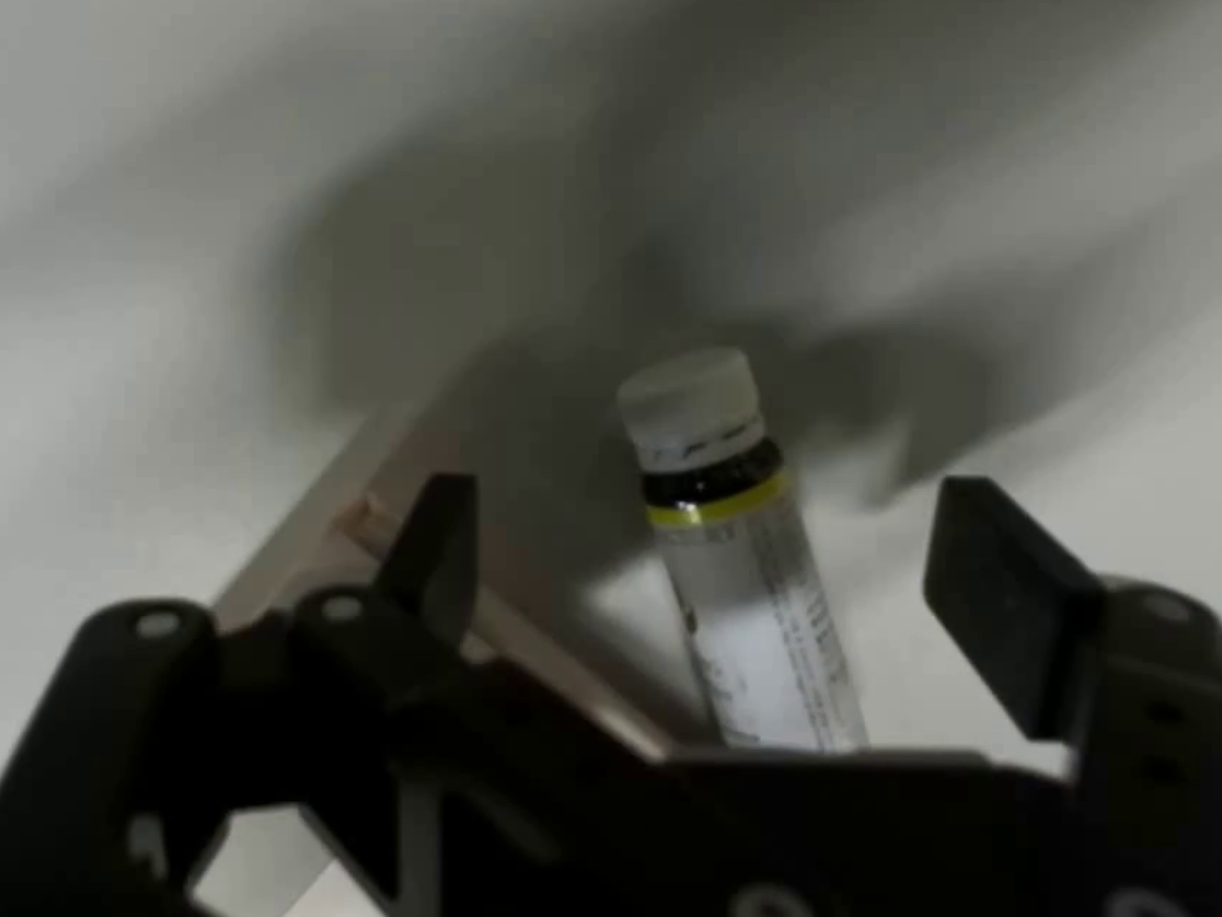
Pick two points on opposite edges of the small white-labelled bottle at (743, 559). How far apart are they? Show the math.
Physical size: about 2.3 cm
Edge pixels: (668, 582), (807, 540)
Size in pixels = sqrt((807 - 668)^2 + (582 - 540)^2) = 145 px
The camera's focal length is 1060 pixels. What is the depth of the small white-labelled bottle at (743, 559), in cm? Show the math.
Depth = focal length * physical size / size in pixels = 1060 * 2.3 / 145 = 16.8 cm
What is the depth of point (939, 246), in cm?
18.5
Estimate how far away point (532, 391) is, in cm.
18.6
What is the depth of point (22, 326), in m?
0.18
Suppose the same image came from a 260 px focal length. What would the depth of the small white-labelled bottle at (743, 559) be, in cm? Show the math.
Depth = focal length * physical size / size in pixels = 260 * 2.3 / 145 = 4.1 cm
